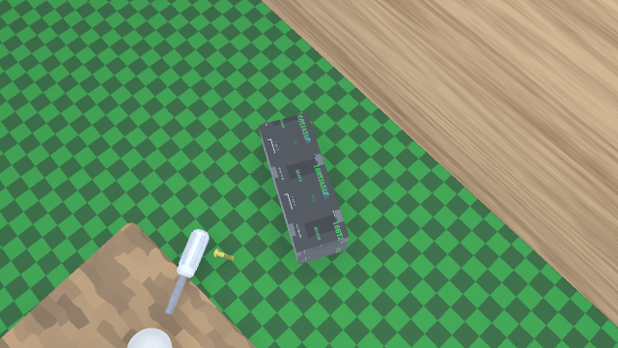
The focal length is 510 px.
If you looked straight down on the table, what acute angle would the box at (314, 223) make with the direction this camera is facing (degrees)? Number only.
16
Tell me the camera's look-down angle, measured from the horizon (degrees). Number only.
69
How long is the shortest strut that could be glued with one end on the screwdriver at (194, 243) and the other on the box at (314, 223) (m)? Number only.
0.084
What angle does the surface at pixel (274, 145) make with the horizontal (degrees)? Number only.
0
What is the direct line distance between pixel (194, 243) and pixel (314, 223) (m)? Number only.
0.134
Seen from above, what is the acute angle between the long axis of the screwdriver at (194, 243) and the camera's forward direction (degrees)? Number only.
20
